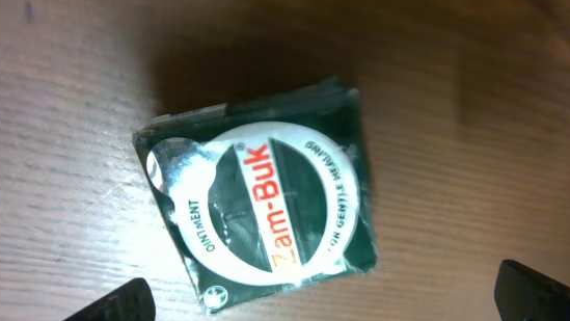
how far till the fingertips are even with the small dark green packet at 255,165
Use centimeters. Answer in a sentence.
Projected onto the approach axis, the distance from the fingertips to the small dark green packet at 255,165 comes to 1.3 cm.
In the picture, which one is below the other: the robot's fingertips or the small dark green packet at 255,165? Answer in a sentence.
The robot's fingertips appear below the small dark green packet at 255,165 in the picture.
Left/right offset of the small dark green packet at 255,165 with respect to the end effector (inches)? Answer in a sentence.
In the left-right direction, the small dark green packet at 255,165 is displaced from the claw by 0.6 in to the left.
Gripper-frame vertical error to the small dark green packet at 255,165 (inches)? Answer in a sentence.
The up/down move of the end effector in its own frame that lines it up with the small dark green packet at 255,165 is 1.4 in up.
